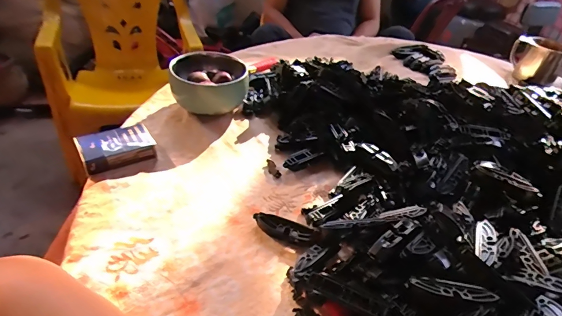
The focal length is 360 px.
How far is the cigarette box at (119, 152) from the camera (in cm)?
47.7
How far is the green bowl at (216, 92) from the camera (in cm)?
57.7
